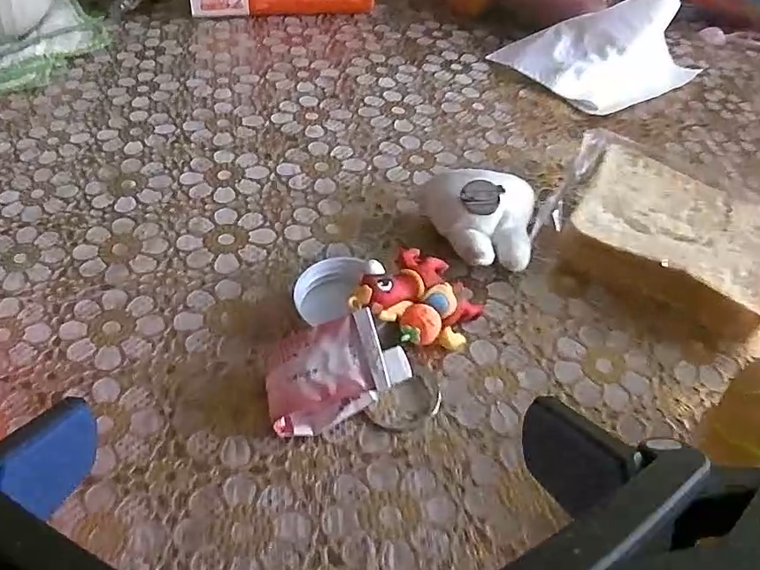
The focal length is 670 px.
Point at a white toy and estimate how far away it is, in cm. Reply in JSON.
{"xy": [480, 209], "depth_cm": 27.3}
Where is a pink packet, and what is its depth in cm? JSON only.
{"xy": [318, 377], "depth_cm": 21.6}
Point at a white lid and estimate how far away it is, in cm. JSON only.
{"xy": [326, 288], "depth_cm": 26.0}
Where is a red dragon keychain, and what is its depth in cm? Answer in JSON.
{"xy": [418, 302], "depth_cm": 24.5}
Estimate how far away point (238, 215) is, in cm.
30.6
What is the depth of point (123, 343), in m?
0.254
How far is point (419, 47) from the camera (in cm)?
42.0
